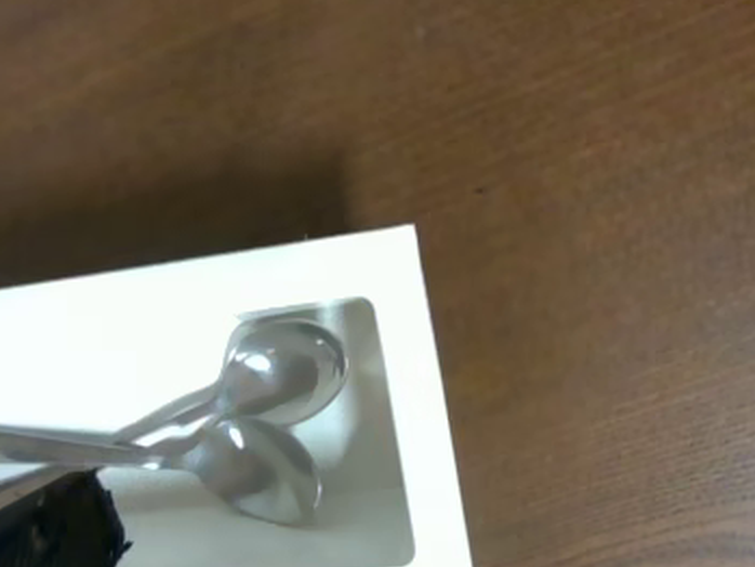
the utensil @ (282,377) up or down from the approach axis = down
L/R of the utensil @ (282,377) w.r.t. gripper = left
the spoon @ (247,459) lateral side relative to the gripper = left
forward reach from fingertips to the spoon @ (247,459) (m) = 0.145
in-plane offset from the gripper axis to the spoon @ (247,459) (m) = 0.077 left and 0.118 down
